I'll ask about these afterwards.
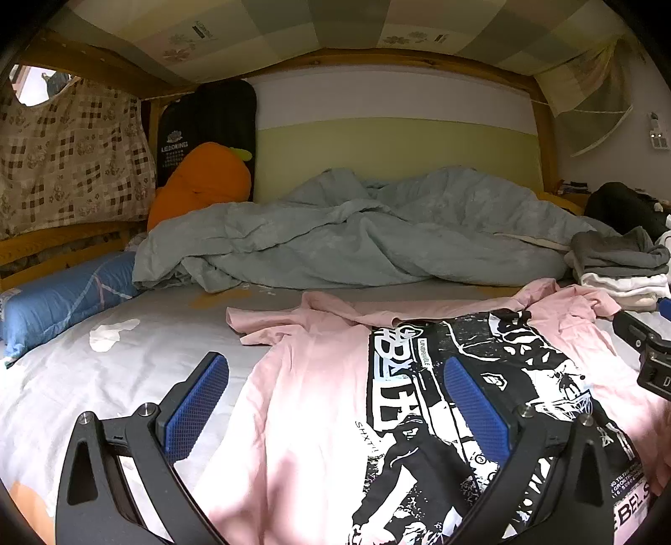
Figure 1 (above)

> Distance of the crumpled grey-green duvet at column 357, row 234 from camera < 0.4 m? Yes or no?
no
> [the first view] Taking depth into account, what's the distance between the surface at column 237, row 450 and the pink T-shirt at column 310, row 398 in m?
~0.080 m
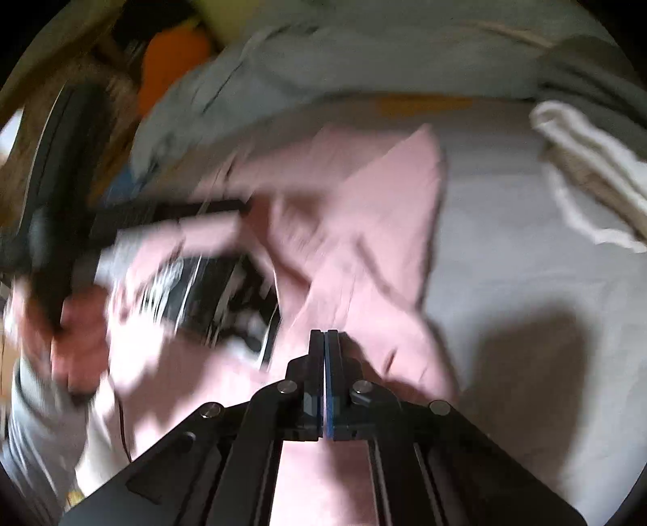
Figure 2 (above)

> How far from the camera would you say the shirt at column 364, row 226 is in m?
~0.163 m
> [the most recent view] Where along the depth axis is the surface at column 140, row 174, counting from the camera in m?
~0.619 m
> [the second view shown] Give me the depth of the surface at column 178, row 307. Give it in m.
~0.212 m
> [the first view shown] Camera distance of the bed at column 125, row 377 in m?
~0.219 m
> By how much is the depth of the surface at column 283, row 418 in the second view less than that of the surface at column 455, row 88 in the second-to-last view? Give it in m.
0.794 m
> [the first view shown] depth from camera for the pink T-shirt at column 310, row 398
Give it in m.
~0.208 m
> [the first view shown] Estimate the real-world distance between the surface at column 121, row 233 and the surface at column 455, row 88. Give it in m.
~1.615 m
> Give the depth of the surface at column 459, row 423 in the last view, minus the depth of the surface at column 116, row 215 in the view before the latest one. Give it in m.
-0.617 m
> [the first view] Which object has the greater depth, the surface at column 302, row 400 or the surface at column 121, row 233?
the surface at column 121, row 233
